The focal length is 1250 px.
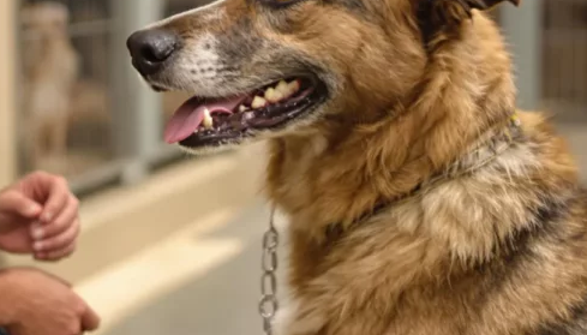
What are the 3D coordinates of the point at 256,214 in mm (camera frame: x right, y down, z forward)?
(-153, 191, 5160)

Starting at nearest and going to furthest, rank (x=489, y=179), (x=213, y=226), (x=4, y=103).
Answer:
(x=489, y=179) < (x=4, y=103) < (x=213, y=226)

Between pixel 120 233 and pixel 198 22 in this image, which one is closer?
pixel 198 22

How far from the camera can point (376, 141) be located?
1755 mm

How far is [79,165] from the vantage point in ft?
14.6

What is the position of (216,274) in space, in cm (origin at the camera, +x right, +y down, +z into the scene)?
(-25, 35, 409)

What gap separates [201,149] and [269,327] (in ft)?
0.92

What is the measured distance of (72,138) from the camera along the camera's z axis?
4541 mm

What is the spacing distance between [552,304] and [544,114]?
1.02 feet

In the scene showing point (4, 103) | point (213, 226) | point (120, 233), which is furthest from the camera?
point (213, 226)

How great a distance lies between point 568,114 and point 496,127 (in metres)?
6.71

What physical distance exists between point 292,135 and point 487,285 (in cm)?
36

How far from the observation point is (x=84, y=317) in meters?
1.73

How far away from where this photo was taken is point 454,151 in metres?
1.73

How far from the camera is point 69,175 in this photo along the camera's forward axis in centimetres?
425

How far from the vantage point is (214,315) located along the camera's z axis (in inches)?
142

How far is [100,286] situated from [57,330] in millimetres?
2173

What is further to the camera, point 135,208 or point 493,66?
point 135,208

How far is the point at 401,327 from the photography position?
166cm

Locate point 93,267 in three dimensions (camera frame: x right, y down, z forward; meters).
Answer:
(-0.63, 0.31, 3.91)

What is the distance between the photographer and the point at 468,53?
174 cm

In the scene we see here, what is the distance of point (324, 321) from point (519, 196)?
31 centimetres

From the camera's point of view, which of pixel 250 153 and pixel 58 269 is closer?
pixel 58 269
